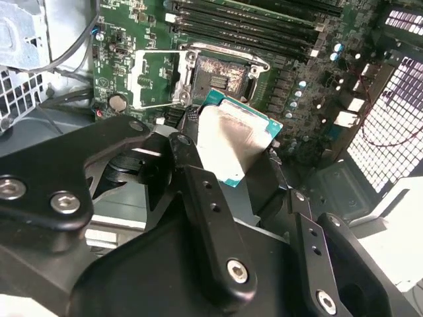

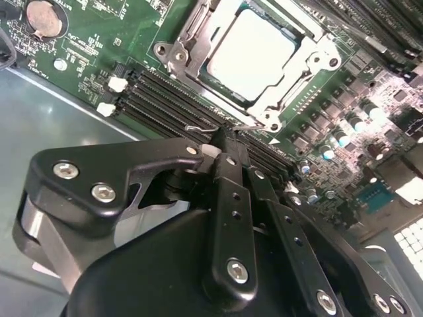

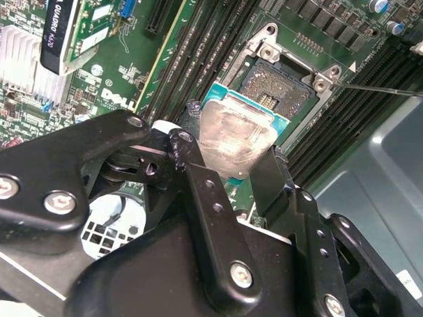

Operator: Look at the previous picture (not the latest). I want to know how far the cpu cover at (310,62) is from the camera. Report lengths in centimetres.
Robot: around 15.9 cm
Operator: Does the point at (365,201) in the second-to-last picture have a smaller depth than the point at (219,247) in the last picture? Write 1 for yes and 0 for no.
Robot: 0
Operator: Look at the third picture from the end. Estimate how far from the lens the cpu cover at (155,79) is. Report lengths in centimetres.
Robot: around 30.2 cm
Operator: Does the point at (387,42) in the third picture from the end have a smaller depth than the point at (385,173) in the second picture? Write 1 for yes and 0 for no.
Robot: 0
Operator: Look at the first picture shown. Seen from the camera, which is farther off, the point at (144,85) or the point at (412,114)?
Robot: the point at (144,85)
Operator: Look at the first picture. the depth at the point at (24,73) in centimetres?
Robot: around 27.5 cm
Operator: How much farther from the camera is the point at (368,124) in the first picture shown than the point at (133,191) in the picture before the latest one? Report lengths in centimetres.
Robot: 18.8 cm
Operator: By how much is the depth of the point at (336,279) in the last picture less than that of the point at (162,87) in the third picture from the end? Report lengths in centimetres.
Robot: 23.0 cm
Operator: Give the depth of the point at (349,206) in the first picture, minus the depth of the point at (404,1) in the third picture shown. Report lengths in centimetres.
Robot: 8.9 cm
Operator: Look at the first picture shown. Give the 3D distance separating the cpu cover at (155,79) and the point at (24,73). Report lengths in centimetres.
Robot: around 13.7 cm
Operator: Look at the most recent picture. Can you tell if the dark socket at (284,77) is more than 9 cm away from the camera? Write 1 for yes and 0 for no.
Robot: 1
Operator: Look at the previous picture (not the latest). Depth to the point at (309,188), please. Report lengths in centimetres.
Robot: around 22.1 cm
